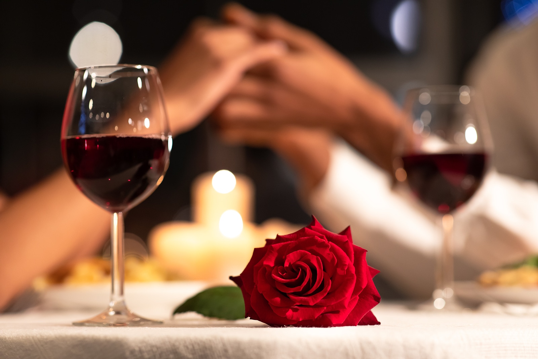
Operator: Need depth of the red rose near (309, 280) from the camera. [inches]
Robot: About 24.3 in from the camera.
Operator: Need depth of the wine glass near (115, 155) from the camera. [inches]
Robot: About 29.2 in from the camera.
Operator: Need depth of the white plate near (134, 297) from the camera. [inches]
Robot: About 35.9 in from the camera.
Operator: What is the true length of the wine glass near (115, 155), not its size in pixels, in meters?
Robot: Maybe 0.230 m.
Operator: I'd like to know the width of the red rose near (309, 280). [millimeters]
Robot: About 107 mm, judging by the image.
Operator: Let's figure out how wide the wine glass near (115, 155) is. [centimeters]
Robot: Roughly 9.4 cm.
